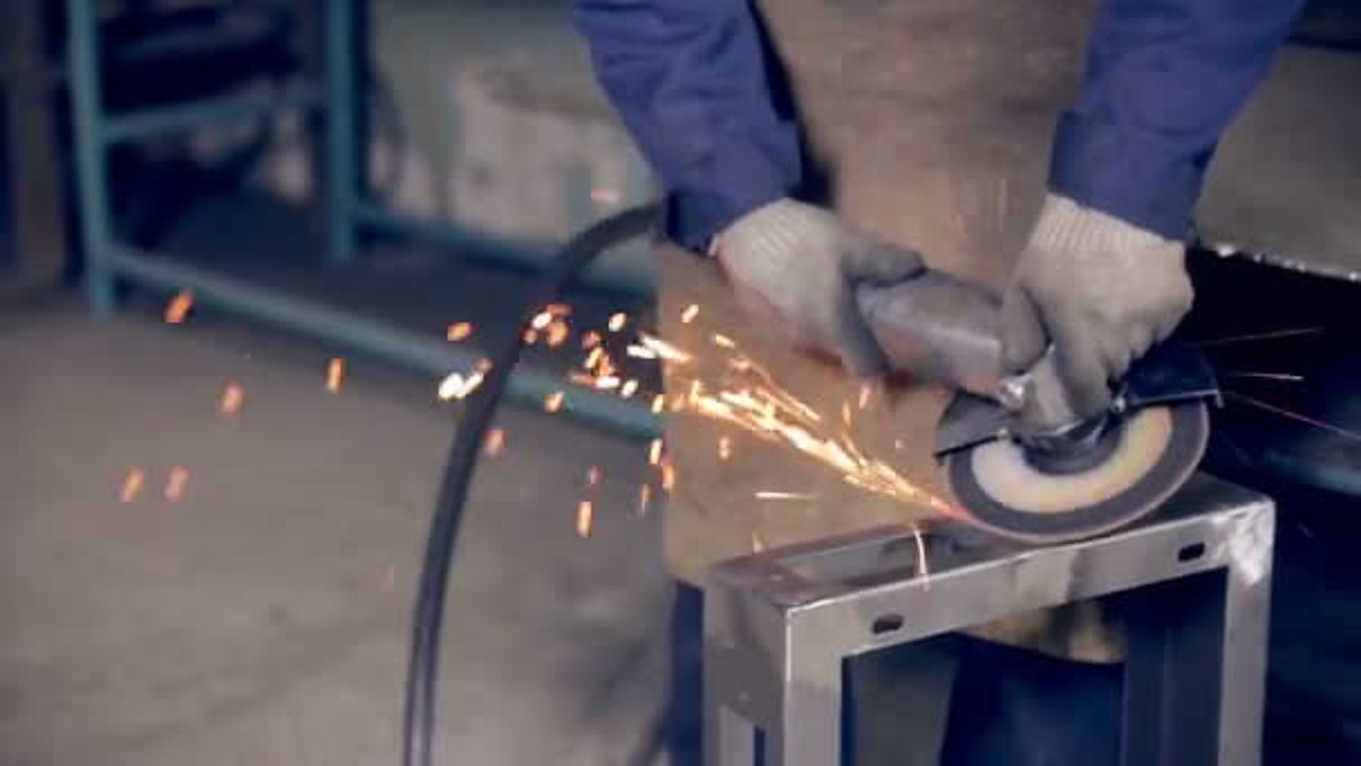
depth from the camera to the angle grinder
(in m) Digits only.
2.00
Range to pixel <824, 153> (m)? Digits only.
2.22
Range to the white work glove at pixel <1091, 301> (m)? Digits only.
1.97
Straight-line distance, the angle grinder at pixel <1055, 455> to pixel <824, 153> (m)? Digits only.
0.32
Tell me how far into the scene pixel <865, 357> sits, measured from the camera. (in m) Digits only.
2.11
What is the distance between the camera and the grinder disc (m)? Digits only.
1.98
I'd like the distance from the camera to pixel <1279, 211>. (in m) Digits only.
2.15
